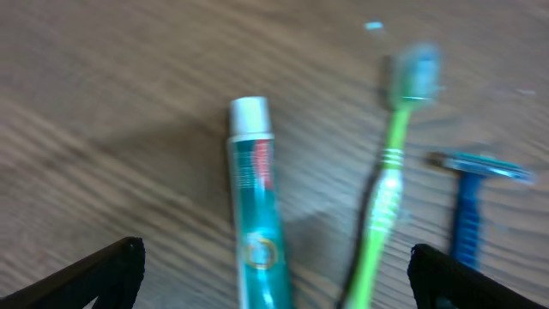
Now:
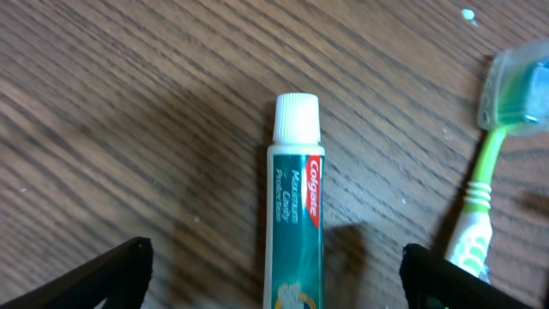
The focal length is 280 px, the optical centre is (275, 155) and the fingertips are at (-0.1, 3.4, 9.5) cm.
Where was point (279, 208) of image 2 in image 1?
[240, 179]
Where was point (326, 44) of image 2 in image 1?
[269, 59]
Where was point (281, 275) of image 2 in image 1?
[247, 226]
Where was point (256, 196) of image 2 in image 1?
[226, 176]
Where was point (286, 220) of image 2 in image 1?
[247, 187]
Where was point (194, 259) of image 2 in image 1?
[186, 227]
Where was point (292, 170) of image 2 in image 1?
[247, 151]
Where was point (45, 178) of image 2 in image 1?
[69, 181]
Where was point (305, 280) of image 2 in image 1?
[264, 226]
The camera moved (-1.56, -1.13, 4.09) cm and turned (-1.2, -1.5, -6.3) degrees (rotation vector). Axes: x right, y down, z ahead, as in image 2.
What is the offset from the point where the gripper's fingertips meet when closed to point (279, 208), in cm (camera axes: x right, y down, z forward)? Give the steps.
In image 1: (240, 179)
Lens distortion: small
With the camera's turn undone = (240, 179) rotated by (1.2, 1.5, 6.3) degrees = (245, 169)
Shift in y = 169 - 208 = -39 px
Pixels from centre = 169 - 155 = 14 px
Depth = (focal length · move down - pixels from centre · move ahead) / shift = (280 · (-1.13) - 14 · 4.09) / (-39) = (-316.4 - 57.26) / (-39) = -373.66 / (-39) = 9.6 cm
Right of the camera = (x - centre x) · depth / focal length = (279 - 275) · 9.6 / 280 = 0.1 cm
Down from the camera = (y - centre y) · depth / focal length = (208 - 155) · 9.6 / 280 = 1.8 cm
From the fingertips = (right, down, depth) - fingertips = (0.1, 1.8, 9.6) - (-0.1, 3.4, 9.5) = (0.2, -1.6, 0.1) cm
Is that point where the fingertips would close? maybe
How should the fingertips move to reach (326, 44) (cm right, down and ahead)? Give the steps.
In image 1: (269, 59)
Lens distortion: small
With the camera's turn undone = (269, 59) rotated by (1.2, 1.5, 6.3) degrees = (287, 53)
Shift in x = 287 - 326 = -39 px
Pixels from centre = 287 - 275 = 12 px
Depth = (focal length · move right - pixels from centre · move ahead) / shift = (280 · (-1.56) - 12 · 4.09) / (-39) = (-436.8 - 49.08) / (-39) = -485.88 / (-39) = 12.5 cm
Right of the camera = (x - centre x) · depth / focal length = (326 - 275) · 12.5 / 280 = 2.3 cm
Down from the camera = (y - centre y) · depth / focal length = (44 - 155) · 12.5 / 280 = -5.0 cm
From the fingertips = (right, down, depth) - fingertips = (2.3, -5.0, 12.5) - (-0.1, 3.4, 9.5) = (2.4, -8.4, 3.0) cm
Is that point where the fingertips would close? no
